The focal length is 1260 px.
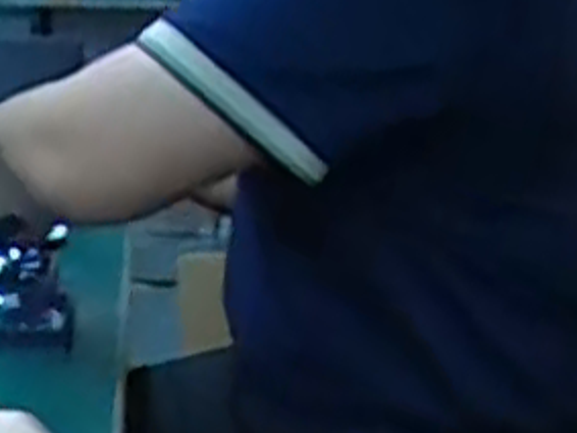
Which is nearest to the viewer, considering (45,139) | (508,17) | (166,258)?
(508,17)

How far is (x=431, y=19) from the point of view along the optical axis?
2.426ft

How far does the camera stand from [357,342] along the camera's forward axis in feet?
2.803

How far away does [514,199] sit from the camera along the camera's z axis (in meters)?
0.820

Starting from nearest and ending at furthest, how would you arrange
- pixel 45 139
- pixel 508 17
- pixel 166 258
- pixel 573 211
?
1. pixel 508 17
2. pixel 45 139
3. pixel 573 211
4. pixel 166 258

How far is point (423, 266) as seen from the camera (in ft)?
2.792

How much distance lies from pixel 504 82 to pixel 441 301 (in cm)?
20.0

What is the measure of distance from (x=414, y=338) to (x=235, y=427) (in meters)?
0.210

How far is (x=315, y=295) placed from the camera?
83.9 cm

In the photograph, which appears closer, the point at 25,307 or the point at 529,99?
the point at 529,99

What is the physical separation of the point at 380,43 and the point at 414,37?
0.050m

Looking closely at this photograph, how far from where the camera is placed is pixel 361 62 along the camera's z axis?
2.808 ft

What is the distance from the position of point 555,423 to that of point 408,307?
128mm

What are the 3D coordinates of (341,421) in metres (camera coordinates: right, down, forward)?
(0.036, 0.138, 0.845)

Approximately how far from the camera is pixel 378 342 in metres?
0.854

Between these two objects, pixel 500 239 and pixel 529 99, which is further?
pixel 500 239

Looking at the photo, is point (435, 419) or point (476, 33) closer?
point (476, 33)

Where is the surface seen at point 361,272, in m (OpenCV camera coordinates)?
(0.049, 0.037, 0.840)

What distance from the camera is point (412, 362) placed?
0.858 metres

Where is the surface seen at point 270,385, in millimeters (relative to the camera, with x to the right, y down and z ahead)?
(-13, 119, 888)

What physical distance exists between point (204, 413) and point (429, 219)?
0.275 metres

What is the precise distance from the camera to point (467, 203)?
2.871 ft

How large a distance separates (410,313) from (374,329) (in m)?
0.027
